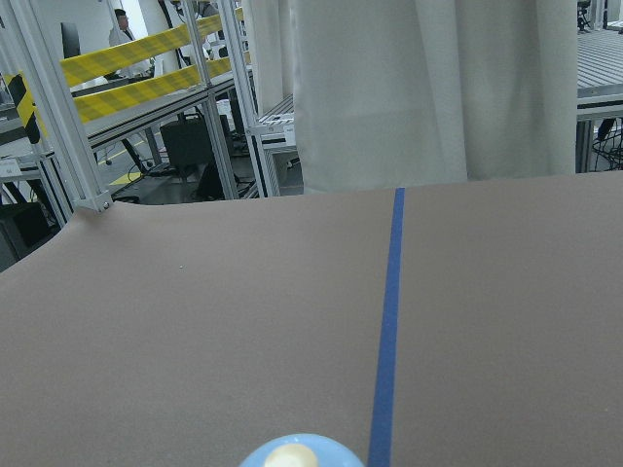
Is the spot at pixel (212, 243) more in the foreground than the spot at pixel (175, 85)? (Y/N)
Y
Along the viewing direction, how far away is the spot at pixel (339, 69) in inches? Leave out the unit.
40.3
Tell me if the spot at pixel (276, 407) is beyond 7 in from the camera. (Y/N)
Y
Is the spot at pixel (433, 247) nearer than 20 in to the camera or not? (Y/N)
Y
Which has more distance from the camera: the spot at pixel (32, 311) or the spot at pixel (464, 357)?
spot at pixel (32, 311)
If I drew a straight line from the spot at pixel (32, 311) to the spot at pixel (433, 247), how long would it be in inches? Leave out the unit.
14.0
